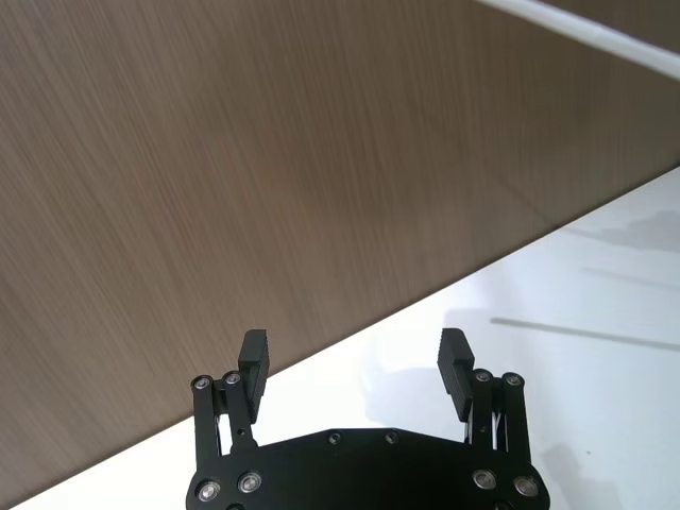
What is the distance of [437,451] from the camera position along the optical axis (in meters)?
0.124

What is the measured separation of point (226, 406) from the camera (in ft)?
0.499

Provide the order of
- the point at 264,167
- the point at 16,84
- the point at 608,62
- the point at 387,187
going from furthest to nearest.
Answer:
the point at 608,62 > the point at 387,187 > the point at 264,167 > the point at 16,84

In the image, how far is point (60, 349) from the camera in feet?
1.077

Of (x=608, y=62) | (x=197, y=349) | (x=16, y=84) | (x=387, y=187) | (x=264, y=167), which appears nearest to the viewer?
(x=16, y=84)

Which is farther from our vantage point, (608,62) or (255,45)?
(608,62)

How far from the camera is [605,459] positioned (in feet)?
0.855

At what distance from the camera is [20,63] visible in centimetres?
26.8

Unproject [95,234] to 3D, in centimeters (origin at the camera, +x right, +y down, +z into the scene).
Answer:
(-18.5, -1.7, 31.5)

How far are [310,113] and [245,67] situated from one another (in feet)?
0.208

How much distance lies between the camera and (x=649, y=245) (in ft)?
1.458

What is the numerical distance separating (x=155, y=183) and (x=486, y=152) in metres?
0.332

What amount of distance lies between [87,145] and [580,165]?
531mm

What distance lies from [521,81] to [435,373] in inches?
12.51

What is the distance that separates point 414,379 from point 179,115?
28.9cm

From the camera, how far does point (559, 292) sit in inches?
16.33

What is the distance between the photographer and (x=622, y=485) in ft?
0.804

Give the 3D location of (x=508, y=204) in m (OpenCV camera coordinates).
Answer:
(0.198, -0.061, 0.487)

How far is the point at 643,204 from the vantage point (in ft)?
1.731

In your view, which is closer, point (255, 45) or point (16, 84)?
point (16, 84)

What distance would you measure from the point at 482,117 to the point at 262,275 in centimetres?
27.8

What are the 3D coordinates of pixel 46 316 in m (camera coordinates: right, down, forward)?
(-0.225, 0.045, 0.318)

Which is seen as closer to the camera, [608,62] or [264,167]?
[264,167]
